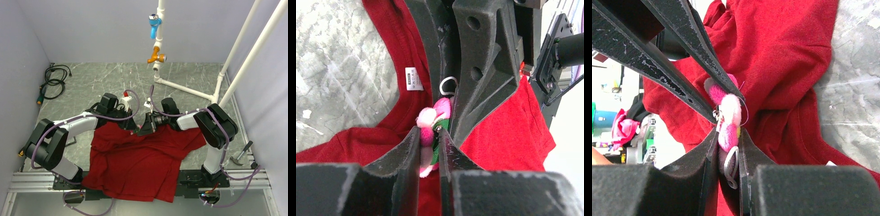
Estimate how far the brooch seen at (x=729, y=117) lies from the surface at (x=660, y=114) in the physical scene. Answer in m. Round it.
Answer: around 0.32 m
From this vantage point, how far off is the brooch seen at (x=729, y=117), in m? Round it.
Answer: around 0.10 m
Which is closer: the surface at (x=660, y=114), the surface at (x=716, y=177)?
Answer: the surface at (x=716, y=177)
How far away does the surface at (x=623, y=79) sit from the point where this was shot, in m? Round it.
Answer: around 2.78 m
Compute the norm of the vector from the surface at (x=623, y=79) to the surface at (x=837, y=87). Answer in m. Round it.
Answer: around 3.15 m
what is distance between the surface at (x=646, y=83) and the surface at (x=682, y=66)
Answer in m. Round it.
Answer: around 0.08 m
